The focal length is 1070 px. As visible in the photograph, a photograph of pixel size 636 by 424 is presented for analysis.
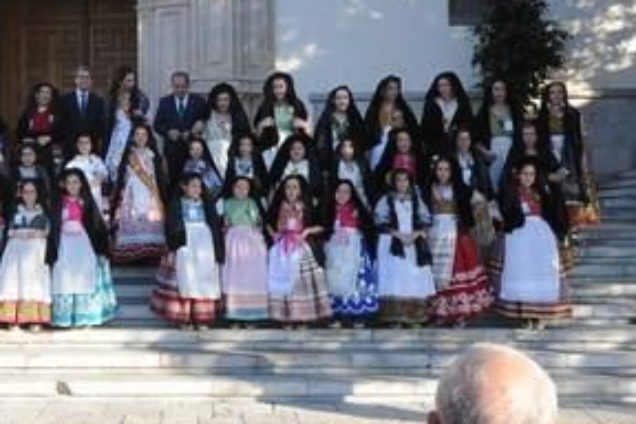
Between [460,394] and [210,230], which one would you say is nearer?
[460,394]

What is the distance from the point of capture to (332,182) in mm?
10371

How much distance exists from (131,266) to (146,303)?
746 millimetres

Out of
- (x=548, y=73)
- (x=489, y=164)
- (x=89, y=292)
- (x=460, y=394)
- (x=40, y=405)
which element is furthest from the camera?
(x=548, y=73)

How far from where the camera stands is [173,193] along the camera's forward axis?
9803mm

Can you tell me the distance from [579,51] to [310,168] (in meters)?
5.99

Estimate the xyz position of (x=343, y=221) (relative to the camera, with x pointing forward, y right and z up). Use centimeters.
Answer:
(994, 22, -9)

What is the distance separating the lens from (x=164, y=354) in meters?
8.98

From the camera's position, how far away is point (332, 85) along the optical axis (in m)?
14.7

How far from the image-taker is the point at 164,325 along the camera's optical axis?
9.74m

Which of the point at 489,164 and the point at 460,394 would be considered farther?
the point at 489,164

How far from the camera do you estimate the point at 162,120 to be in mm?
11704

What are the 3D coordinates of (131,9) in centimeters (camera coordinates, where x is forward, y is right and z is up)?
(1639, -290, 316)

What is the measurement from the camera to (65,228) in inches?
374

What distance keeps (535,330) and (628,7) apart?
22.4 ft

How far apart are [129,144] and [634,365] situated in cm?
499

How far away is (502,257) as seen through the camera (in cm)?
1013

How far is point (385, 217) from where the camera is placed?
33.0ft

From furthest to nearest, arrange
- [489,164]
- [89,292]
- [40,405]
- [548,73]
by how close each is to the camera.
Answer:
[548,73], [489,164], [89,292], [40,405]

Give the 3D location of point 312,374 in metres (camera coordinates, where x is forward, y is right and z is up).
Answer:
(8.86, -0.06, -1.32)

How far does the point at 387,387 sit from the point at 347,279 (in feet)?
4.77

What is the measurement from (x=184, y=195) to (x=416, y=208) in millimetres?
2124
